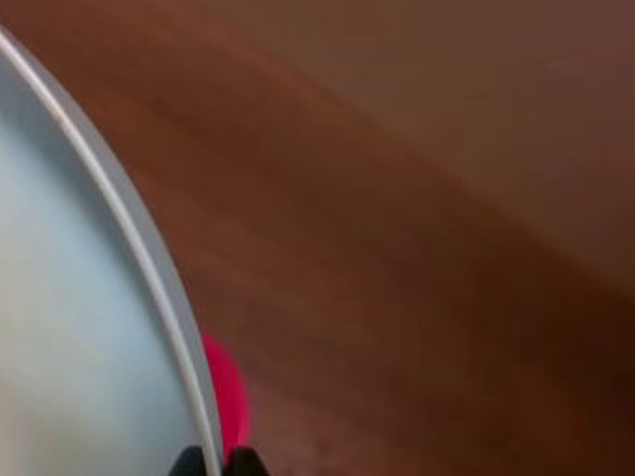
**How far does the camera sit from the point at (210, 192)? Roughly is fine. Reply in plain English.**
In camera coordinates, the point at (210, 192) has a depth of 15 in.

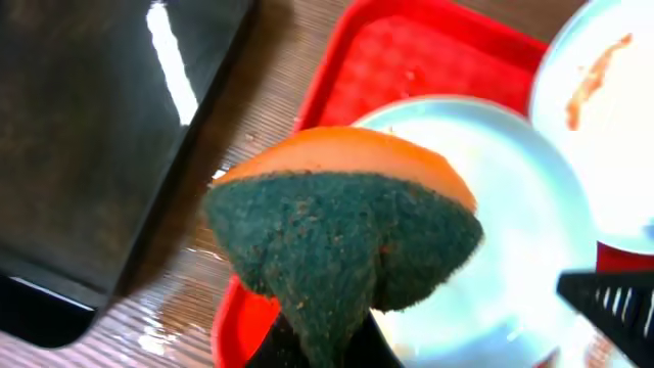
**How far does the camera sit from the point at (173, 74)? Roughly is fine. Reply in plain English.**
In camera coordinates, the point at (173, 74) has a depth of 9 in.

